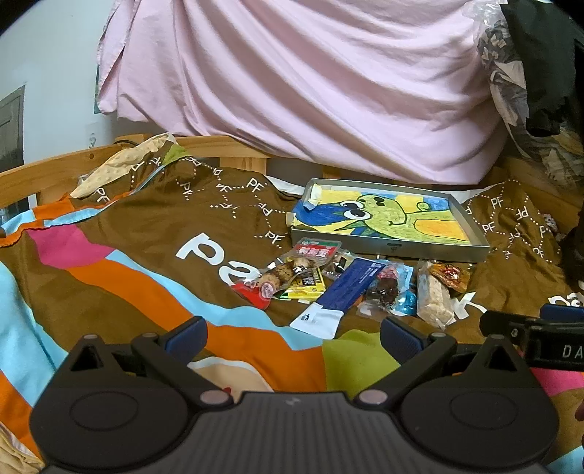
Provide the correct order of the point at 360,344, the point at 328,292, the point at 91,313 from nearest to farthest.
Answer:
the point at 91,313
the point at 360,344
the point at 328,292

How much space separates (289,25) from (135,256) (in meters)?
0.616

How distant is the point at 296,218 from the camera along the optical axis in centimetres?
46.3

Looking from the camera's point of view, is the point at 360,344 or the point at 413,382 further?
the point at 360,344

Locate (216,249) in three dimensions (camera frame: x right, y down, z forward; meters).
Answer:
(-0.102, -0.004, 0.345)

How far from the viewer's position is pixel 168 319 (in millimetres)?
202

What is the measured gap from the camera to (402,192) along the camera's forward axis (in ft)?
1.988

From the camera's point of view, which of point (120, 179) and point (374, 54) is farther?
point (374, 54)

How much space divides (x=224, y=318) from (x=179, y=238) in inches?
5.28

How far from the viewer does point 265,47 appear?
496 mm

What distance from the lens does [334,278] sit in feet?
1.165

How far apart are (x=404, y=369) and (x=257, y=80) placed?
2.143 feet

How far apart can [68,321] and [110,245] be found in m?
0.156

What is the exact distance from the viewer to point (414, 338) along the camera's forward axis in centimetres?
9.9

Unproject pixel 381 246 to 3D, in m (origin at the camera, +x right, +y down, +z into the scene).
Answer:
(0.137, -0.011, 0.411)

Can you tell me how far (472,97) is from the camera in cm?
54.5

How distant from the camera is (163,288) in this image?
24.1 cm

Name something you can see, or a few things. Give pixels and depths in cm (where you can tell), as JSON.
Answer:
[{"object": "pink sheet", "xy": [310, 91], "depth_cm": 53.9}, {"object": "wooden bed rail", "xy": [54, 175]}, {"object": "long blue packet", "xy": [352, 287], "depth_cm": 30.5}]
